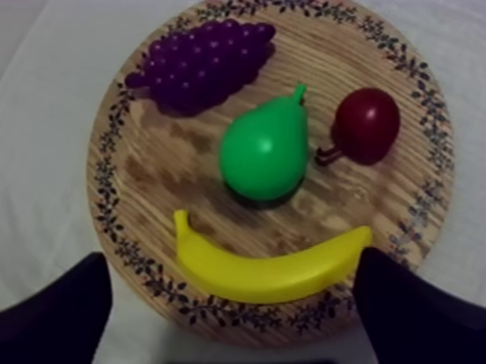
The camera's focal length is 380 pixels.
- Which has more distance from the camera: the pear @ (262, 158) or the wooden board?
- the wooden board
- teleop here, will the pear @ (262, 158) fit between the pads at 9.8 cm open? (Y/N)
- Y
